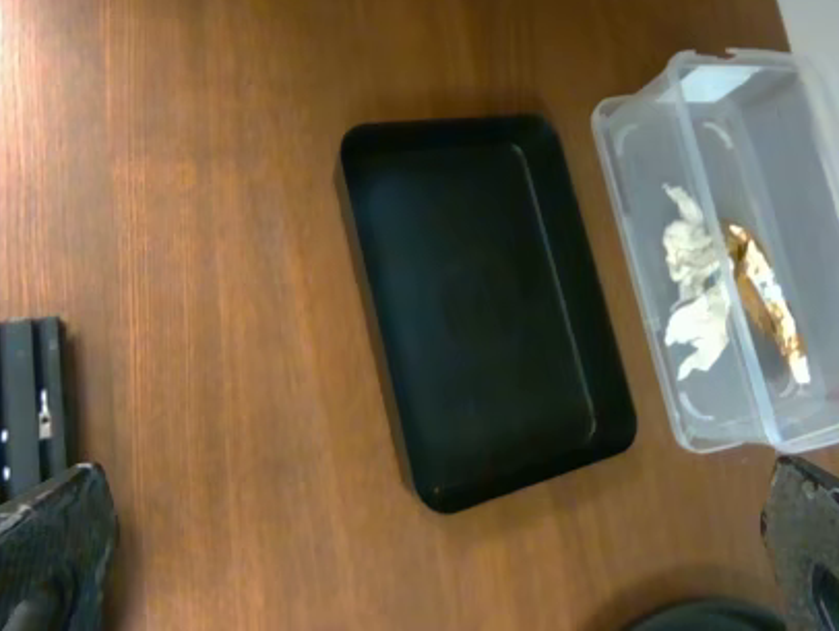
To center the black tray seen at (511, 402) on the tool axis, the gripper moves 49 mm to the right and 254 mm down.
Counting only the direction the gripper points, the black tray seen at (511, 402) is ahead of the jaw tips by 344 mm.
